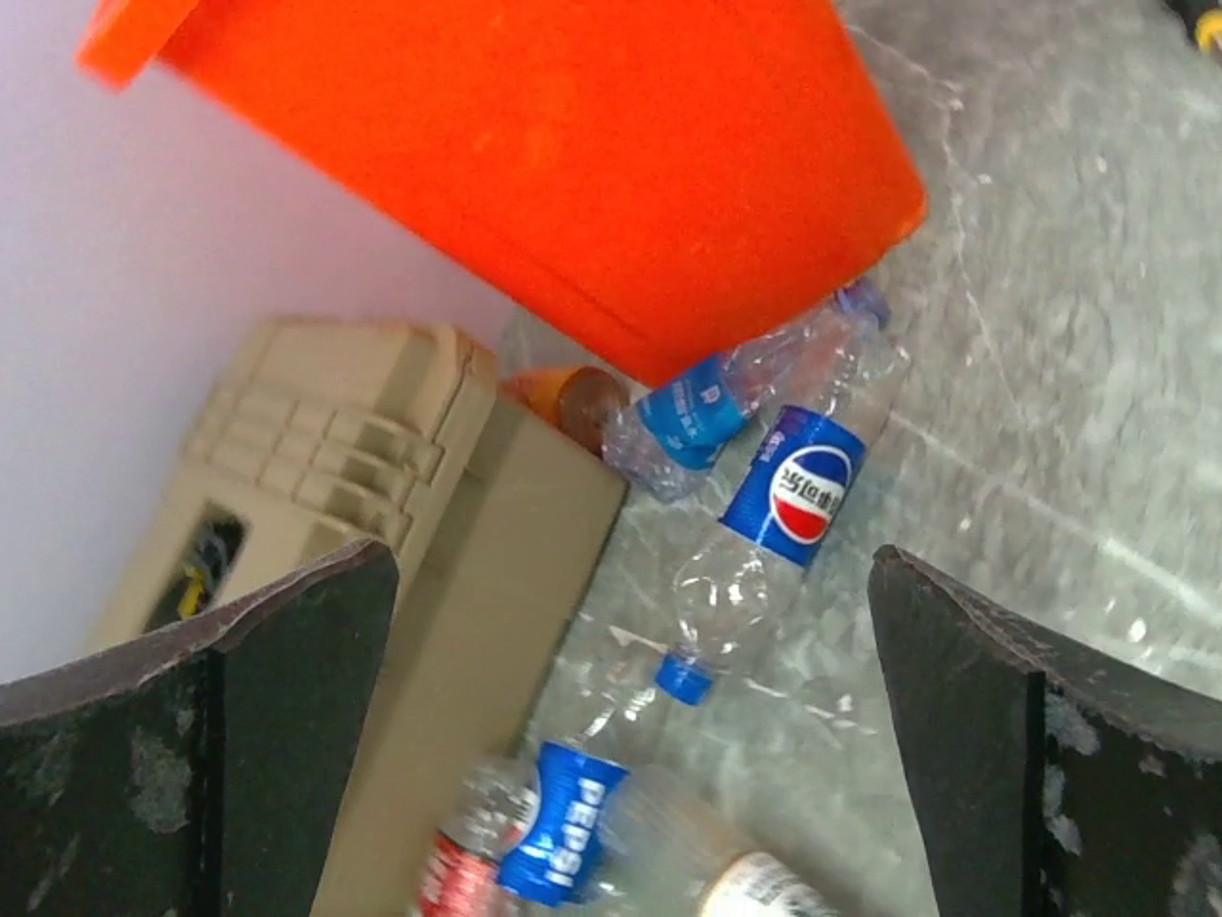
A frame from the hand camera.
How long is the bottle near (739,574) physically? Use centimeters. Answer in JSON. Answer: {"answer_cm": 24.5}
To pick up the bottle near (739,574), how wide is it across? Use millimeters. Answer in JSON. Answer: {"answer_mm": 52}
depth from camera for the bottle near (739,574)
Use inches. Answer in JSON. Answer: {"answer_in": 17.2}
